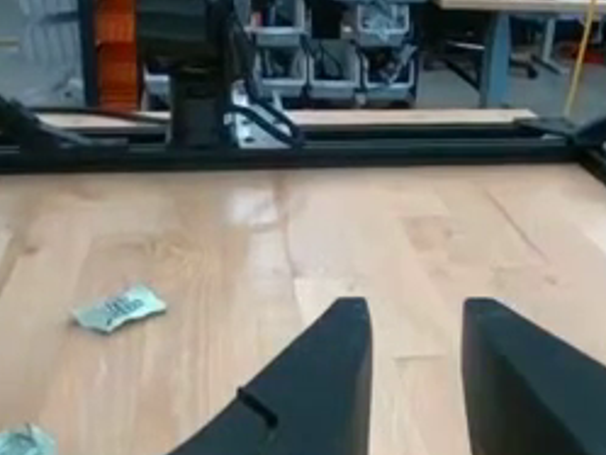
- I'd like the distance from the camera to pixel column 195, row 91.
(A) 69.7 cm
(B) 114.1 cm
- (A) 69.7 cm
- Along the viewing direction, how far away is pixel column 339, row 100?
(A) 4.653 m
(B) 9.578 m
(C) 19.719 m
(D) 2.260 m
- (D) 2.260 m
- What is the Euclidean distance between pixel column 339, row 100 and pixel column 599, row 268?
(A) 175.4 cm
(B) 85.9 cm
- (A) 175.4 cm
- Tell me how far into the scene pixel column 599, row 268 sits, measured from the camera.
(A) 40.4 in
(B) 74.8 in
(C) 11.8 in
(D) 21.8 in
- (D) 21.8 in
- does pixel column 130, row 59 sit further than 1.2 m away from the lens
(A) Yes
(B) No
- (A) Yes
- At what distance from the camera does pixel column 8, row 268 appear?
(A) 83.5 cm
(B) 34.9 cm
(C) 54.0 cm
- (C) 54.0 cm
